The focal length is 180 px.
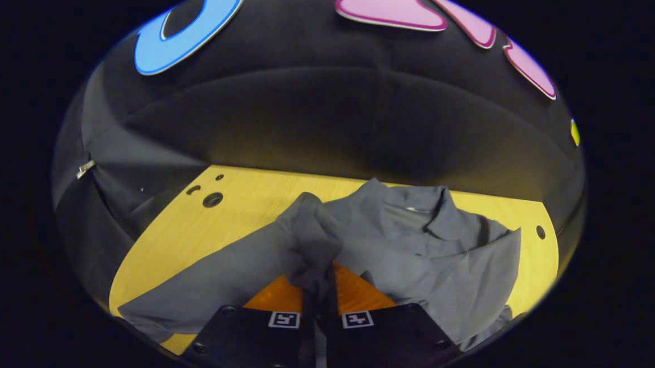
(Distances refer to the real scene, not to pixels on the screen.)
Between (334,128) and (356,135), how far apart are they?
0.118 ft

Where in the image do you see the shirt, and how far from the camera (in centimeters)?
(424, 249), 22.8 centimeters

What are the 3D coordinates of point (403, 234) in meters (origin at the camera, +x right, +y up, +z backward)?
(0.122, -0.091, -0.258)

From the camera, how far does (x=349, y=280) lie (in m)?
0.11

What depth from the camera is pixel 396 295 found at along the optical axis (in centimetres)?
16.1

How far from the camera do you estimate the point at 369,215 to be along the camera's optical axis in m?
0.29

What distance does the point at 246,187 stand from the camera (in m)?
0.36

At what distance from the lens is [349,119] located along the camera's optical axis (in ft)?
0.79

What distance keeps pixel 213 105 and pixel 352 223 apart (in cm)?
33.0

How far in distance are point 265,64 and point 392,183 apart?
0.33m

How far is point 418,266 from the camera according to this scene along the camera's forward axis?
196 mm

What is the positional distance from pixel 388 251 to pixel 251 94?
32.3 cm

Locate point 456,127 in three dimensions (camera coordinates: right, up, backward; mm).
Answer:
(193, 96, -203)

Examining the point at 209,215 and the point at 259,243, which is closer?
the point at 259,243

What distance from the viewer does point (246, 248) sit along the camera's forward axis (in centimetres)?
23.0

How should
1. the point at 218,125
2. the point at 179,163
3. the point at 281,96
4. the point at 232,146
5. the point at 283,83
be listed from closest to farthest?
the point at 283,83 → the point at 281,96 → the point at 218,125 → the point at 232,146 → the point at 179,163

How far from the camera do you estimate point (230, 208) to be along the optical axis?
31.3 centimetres

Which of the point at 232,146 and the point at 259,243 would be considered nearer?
the point at 259,243
